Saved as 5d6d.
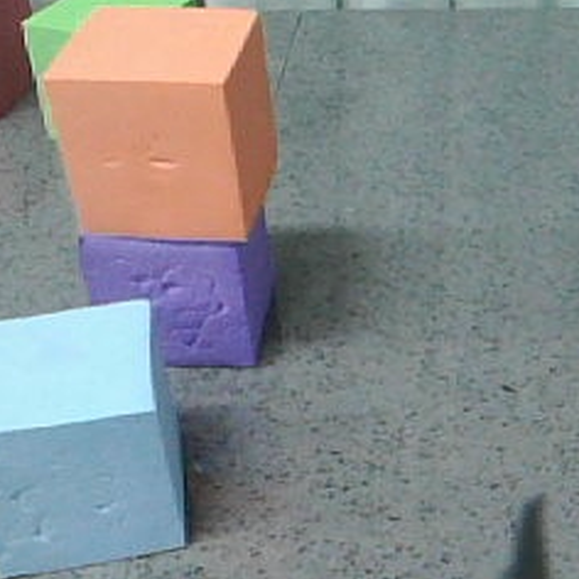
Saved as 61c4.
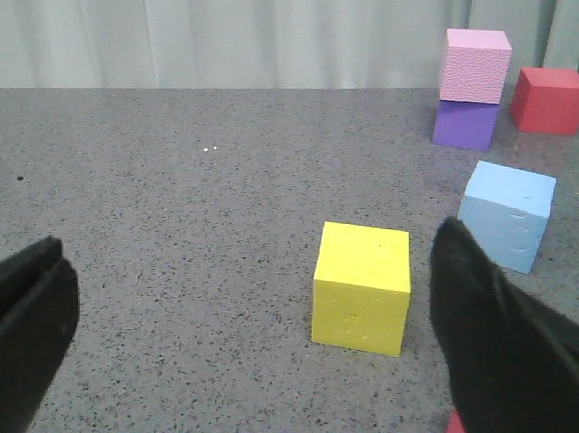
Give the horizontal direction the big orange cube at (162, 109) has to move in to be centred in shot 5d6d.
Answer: Right.
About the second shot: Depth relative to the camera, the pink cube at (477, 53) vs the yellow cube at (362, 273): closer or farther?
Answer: Farther.
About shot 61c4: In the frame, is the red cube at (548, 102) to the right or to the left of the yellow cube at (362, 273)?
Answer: Right.
